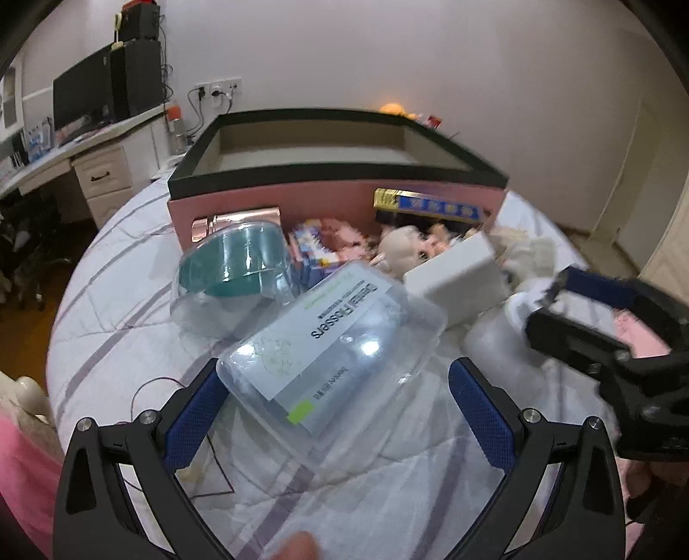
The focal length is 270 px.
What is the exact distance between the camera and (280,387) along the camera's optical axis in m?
0.08

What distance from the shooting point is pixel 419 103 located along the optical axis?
44.86 inches

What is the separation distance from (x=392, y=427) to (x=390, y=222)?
0.13m

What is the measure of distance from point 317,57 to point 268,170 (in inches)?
50.36

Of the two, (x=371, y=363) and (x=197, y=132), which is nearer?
(x=371, y=363)

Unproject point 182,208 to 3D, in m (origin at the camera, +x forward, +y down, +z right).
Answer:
(0.145, -0.049, -0.101)

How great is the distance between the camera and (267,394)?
0.08 m

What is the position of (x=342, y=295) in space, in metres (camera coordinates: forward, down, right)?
(0.113, 0.005, 0.002)

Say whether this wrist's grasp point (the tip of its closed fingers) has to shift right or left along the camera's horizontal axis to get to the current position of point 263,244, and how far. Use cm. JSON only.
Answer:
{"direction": "left", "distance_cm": 3.3}

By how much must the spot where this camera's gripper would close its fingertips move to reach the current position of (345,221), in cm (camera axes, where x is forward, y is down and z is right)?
(5.8, -8.0, 0.5)

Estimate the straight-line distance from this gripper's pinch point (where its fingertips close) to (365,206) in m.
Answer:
0.11

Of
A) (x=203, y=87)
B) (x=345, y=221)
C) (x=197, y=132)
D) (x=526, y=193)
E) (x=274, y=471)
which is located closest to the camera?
(x=274, y=471)

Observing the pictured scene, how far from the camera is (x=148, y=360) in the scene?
0.356ft

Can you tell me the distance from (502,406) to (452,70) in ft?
5.28

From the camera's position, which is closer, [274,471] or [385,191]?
[274,471]

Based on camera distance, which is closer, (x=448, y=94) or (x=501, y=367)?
(x=501, y=367)

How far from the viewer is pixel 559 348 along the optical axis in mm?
78

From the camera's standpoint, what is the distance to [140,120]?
26.96 inches

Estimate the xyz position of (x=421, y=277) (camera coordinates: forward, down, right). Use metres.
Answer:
(0.129, -0.003, 0.042)

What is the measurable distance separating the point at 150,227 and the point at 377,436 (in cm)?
23.2

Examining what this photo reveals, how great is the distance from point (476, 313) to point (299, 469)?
0.390 feet

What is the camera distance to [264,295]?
0.11 m

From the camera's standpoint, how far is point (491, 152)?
1.36 m

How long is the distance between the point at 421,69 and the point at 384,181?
4.549 ft

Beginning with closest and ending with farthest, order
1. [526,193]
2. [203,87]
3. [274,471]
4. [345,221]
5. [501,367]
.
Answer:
[274,471], [501,367], [345,221], [203,87], [526,193]

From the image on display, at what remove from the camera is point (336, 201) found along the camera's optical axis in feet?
0.57

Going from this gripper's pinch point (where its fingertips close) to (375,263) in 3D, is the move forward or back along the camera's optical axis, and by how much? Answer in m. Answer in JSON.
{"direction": "forward", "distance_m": 0.023}
